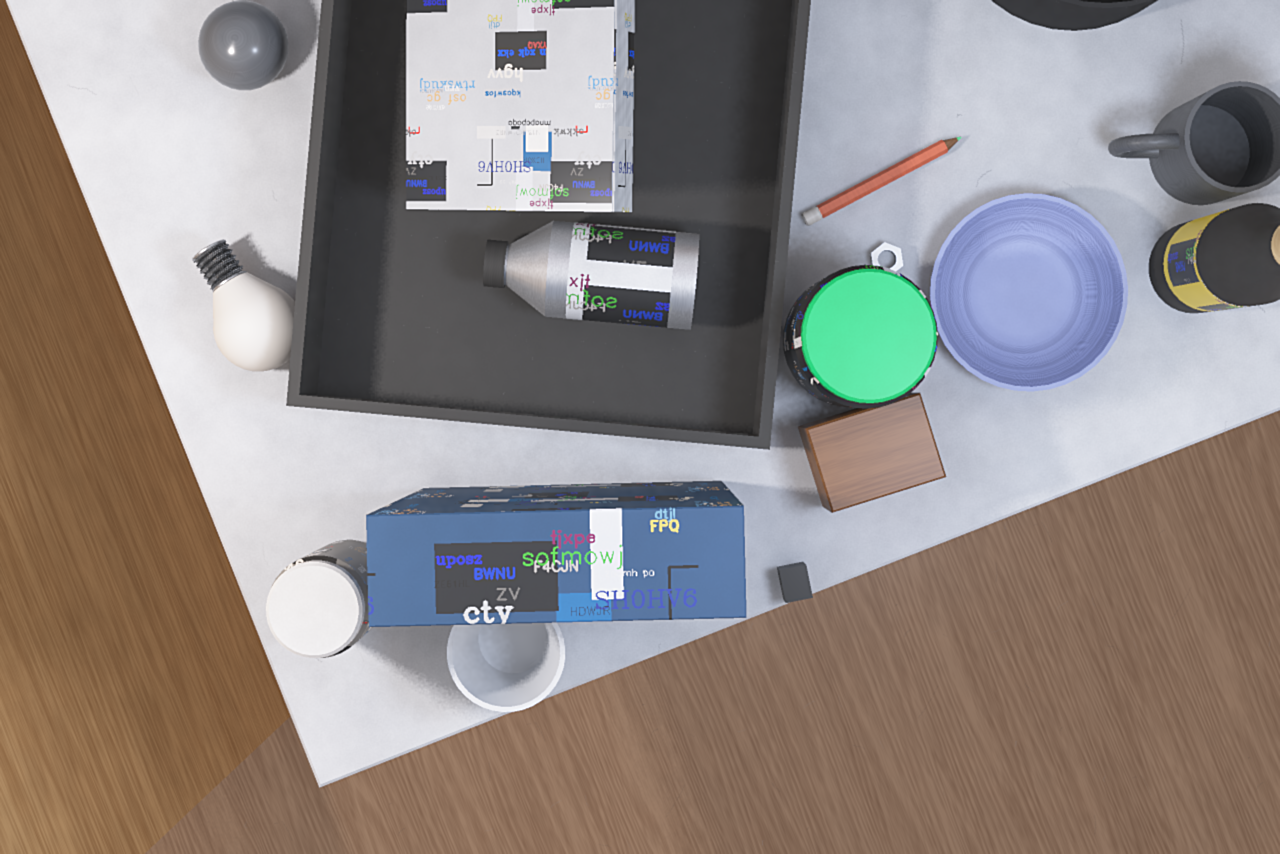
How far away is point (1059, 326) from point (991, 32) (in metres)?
0.20

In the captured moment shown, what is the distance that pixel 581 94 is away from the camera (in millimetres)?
1222

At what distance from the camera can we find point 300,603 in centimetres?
120.3

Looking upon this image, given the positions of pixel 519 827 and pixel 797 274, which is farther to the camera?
pixel 519 827

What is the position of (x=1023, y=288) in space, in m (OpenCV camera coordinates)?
(0.250, -0.090, 1.348)

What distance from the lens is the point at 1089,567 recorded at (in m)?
2.12

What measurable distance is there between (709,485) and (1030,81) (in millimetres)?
342

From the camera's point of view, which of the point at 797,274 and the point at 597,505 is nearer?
the point at 597,505

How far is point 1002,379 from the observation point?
1.33 meters

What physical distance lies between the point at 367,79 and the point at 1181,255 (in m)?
0.53

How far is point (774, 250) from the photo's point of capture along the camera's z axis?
1293 millimetres

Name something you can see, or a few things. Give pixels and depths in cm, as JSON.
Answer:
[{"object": "pencil", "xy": [878, 181], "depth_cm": 134.2}]

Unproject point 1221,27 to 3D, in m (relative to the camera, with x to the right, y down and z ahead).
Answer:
(0.379, -0.260, 1.349)

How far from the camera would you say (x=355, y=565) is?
1237mm

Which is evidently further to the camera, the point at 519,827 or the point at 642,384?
the point at 519,827

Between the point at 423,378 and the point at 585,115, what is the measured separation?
8.93 inches

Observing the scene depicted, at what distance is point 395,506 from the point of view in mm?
1138

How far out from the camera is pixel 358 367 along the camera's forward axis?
1.35 m
